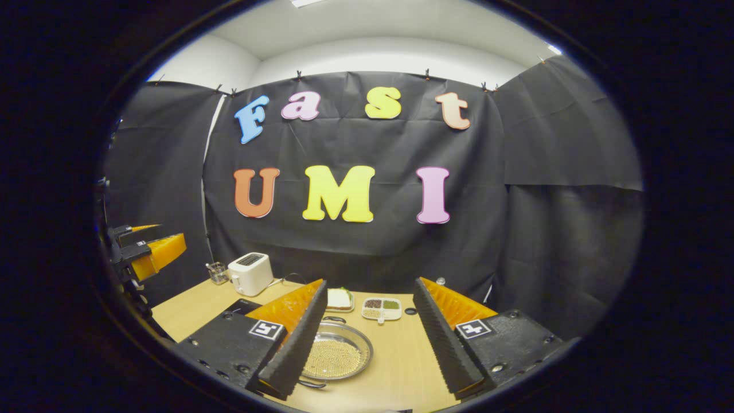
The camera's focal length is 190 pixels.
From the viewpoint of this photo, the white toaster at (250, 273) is 62cm away.
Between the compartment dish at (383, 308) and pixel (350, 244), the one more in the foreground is the compartment dish at (383, 308).
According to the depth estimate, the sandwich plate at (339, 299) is 66cm from the camera.
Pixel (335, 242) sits 89cm from the camera.
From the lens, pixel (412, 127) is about 83cm away.
